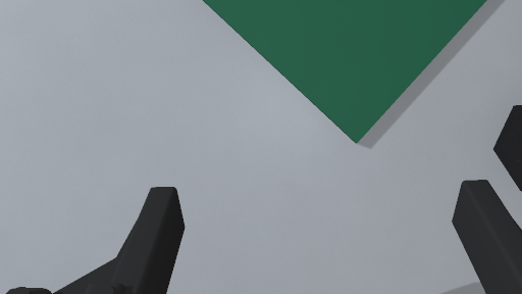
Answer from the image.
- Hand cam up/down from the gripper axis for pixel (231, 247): down
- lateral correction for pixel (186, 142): left
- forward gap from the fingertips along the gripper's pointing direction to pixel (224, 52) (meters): 0.06
